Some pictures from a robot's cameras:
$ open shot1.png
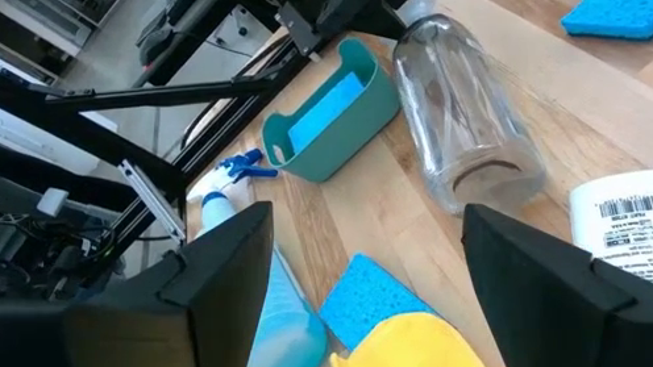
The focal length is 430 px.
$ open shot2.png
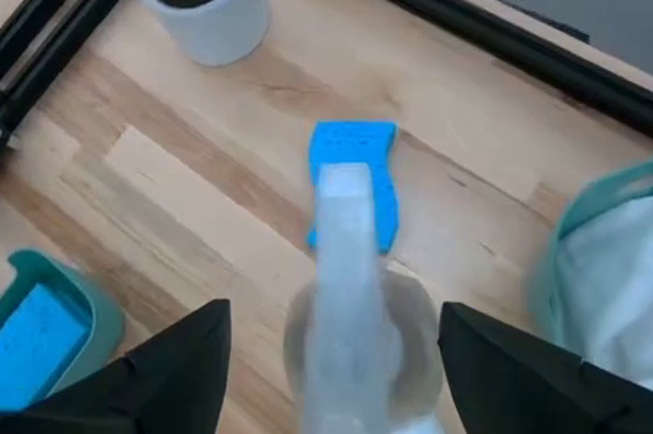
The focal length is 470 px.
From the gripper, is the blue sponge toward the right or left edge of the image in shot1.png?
right
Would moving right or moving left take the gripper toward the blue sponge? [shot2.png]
left
